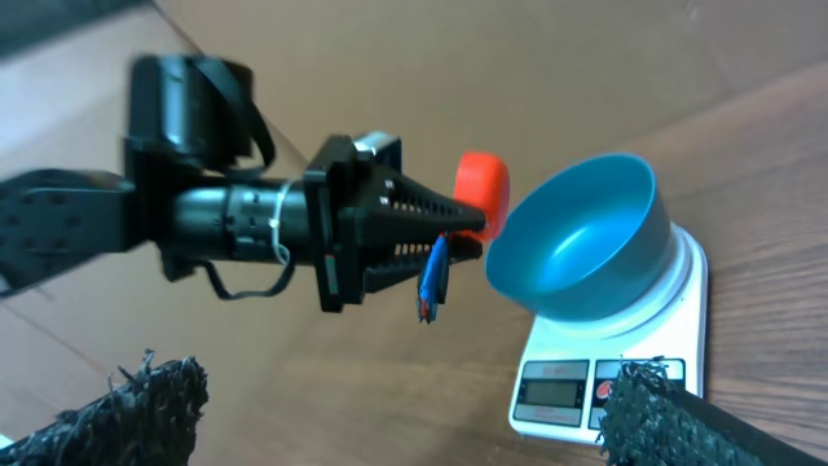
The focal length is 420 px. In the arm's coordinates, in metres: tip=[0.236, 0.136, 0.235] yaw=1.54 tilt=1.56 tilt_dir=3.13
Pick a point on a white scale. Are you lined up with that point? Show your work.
White scale: at (576, 350)
Going straight down, the gripper lands: below the picture
Error right in the picture ≈ -0.010 m
Error up in the picture ≈ 0.210 m
Picture right, in the arm's axes = (cos(yaw), sin(yaw)) = (cos(1.54), sin(1.54)) = (0.031, 1.000)
Picture up, in the arm's axes = (-sin(yaw), cos(yaw)) = (-1.000, 0.031)
Move = error right × picture right + error up × picture up = -0.010 × (0.031, 1.000) + 0.210 × (-1.000, 0.031) = (-0.210, -0.003) m
New position = tip + move = (0.236, 0.136) + (-0.210, -0.003) = (0.026, 0.133) m
Length of the move = √((-0.210)² + (-0.003)²) = 0.210 m
Lined up (within 0.02 m)? 0.210 ≥ 0.02, so no
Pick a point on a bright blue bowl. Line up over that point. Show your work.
Bright blue bowl: at (576, 259)
Going straight down, the gripper lands: below the picture
Error right in the picture ≈ 0.033 m
Error up in the picture ≈ 0.295 m
Picture right, in the arm's axes = (cos(yaw), sin(yaw)) = (cos(1.54), sin(1.54)) = (0.031, 1.000)
Picture up, in the arm's axes = (-sin(yaw), cos(yaw)) = (-1.000, 0.031)
Move = error right × picture right + error up × picture up = 0.033 × (0.031, 1.000) + 0.295 × (-1.000, 0.031) = (-0.294, 0.042) m
New position = tip + move = (0.236, 0.136) + (-0.294, 0.042) = (-0.058, 0.178) m
Length of the move = √((-0.294)² + 0.042²) = 0.297 m
Lined up to begin with (within 0.02 m)? 0.297 ≥ 0.02, so no
